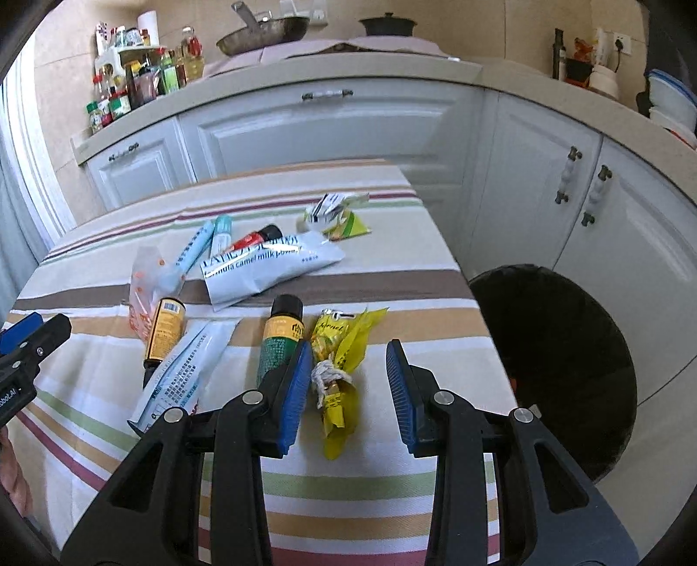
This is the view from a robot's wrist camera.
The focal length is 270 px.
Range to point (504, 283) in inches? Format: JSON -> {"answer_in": 11.4}
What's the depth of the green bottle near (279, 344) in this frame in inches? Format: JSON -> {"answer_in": 5.2}
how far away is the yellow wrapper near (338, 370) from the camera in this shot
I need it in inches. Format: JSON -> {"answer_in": 4.7}
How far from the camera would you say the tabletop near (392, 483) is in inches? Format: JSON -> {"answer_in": 3.8}
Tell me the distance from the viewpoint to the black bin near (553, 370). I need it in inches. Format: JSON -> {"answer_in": 11.7}
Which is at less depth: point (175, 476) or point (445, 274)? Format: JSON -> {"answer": "point (175, 476)"}
